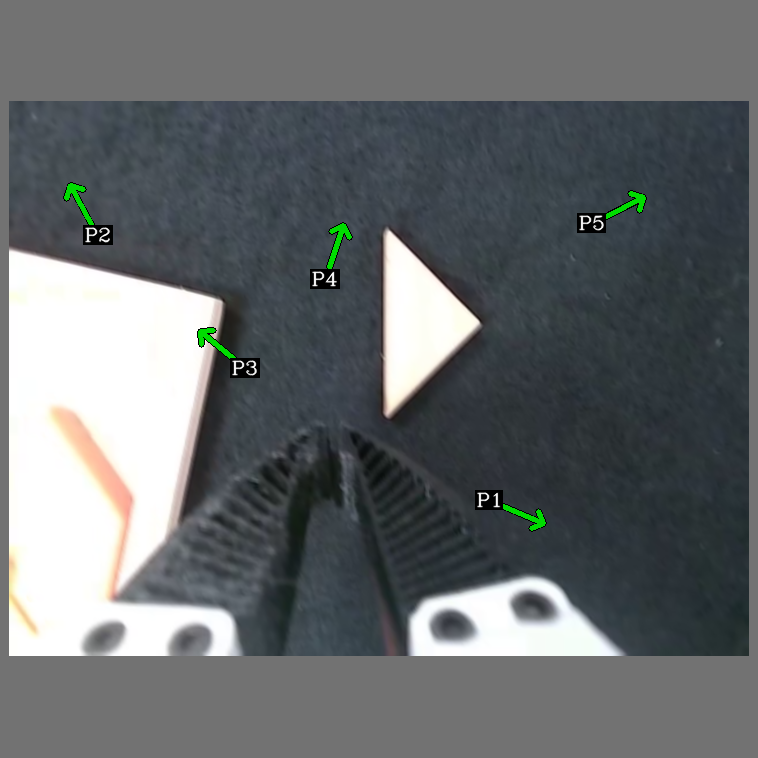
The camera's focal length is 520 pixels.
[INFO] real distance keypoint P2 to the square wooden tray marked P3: 0.05 m.
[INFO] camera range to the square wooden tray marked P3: 0.14 m.
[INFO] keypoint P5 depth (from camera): 0.15 m.
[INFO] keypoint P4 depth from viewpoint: 0.14 m.
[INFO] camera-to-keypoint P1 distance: 0.15 m.
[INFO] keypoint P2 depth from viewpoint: 0.14 m.
